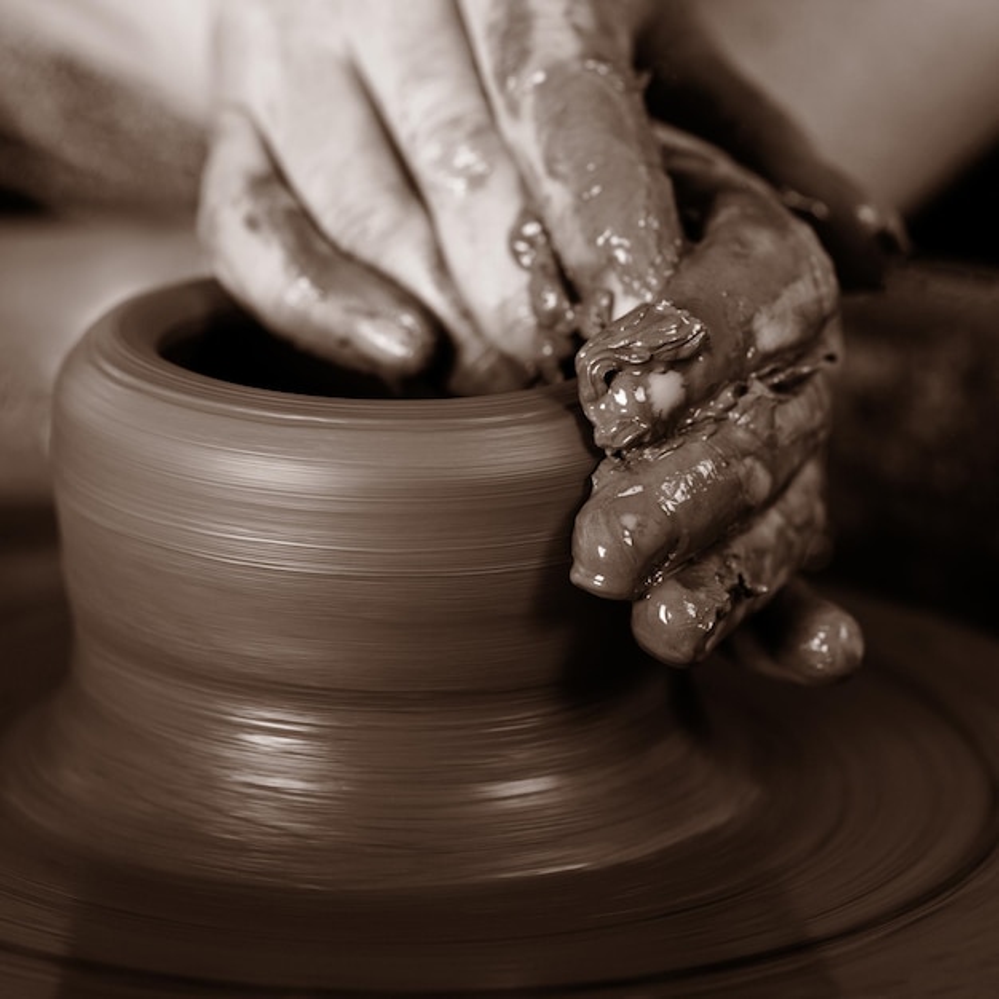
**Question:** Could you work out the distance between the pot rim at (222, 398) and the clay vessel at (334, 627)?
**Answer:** About 55 mm

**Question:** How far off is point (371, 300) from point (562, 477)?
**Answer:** About 72 mm

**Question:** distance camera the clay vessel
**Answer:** About 469 mm

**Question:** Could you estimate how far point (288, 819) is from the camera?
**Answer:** About 477 mm

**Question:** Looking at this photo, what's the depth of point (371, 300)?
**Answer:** About 516 mm

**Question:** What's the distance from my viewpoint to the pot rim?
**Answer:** About 483 mm

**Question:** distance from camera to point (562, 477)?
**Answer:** About 473 mm

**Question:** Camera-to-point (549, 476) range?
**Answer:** About 472 mm

